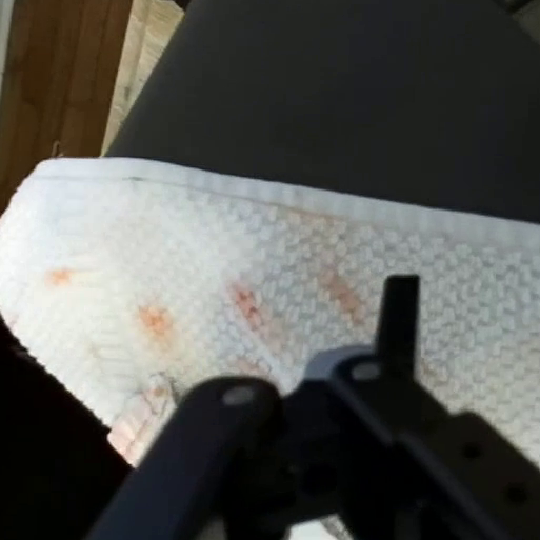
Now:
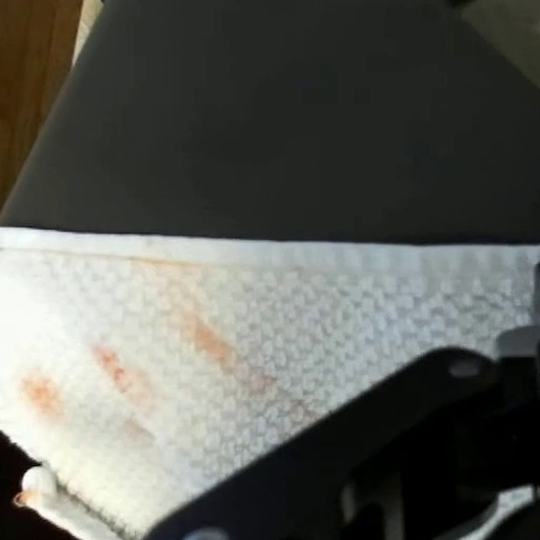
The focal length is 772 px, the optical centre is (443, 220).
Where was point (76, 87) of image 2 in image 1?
[161, 81]
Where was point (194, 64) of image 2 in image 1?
[272, 62]
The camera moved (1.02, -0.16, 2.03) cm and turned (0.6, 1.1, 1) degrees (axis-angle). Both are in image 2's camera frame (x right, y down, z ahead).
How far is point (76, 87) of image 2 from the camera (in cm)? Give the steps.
Match in image 1: (161, 81)
Lens distortion: small
Without the rotation = (161, 81) rotated by (-0.6, -1.1, -1) degrees = (142, 93)
Disparity in x = 142 - 76 = 66 px
Pixels from centre = 142 - 443 = -301 px
Depth = (focal length * move right - pixels from centre * move ahead) / disparity = (772 * 1.02 - (-301) * 2.03) / 66 = (787.44 - (-611.03)) / 66 = 1398.47 / 66 = 21.2 cm
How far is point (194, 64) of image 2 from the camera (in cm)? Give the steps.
Match in image 1: (272, 62)
Lens distortion: small
Without the rotation = (272, 62) rotated by (-0.6, -1.1, -1) degrees = (254, 73)
Disparity in x = 254 - 194 = 60 px
Pixels from centre = 254 - 443 = -189 px
Depth = (focal length * move right - pixels from centre * move ahead) / disparity = (772 * 1.02 - (-189) * 2.03) / 60 = (787.44 - (-383.67)) / 60 = 1171.11 / 60 = 19.5 cm
